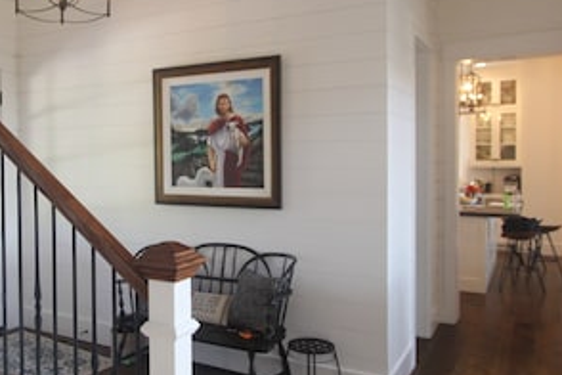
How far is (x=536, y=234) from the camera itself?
730cm

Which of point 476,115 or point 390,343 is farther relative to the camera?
point 476,115

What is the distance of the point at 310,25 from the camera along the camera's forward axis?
3.65 m

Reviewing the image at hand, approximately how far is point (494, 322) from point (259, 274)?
2838mm

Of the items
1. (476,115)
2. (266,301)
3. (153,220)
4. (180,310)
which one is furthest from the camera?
(476,115)

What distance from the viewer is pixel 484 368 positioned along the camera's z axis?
4418 millimetres

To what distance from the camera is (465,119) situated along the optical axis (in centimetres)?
932

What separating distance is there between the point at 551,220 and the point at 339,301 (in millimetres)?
6587

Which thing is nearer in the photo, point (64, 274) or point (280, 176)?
point (280, 176)

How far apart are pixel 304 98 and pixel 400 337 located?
174 centimetres

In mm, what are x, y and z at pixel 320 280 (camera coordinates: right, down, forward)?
(221, 599, 3758)

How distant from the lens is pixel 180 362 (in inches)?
64.0

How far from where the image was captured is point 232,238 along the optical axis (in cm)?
399

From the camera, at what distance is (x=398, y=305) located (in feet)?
12.9

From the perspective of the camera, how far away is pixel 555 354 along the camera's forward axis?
15.6 feet

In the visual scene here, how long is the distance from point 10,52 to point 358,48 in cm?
320

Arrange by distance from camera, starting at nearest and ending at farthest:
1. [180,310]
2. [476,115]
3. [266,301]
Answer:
[180,310], [266,301], [476,115]

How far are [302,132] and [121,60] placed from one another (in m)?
1.66

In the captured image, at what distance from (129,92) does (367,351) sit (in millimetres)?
2555

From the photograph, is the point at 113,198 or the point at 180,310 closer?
the point at 180,310

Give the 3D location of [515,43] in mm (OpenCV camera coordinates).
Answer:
(1891, -1219, 5035)

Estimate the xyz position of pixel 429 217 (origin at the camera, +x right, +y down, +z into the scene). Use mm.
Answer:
(1225, 246, 5151)

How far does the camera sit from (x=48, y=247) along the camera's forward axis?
15.7ft
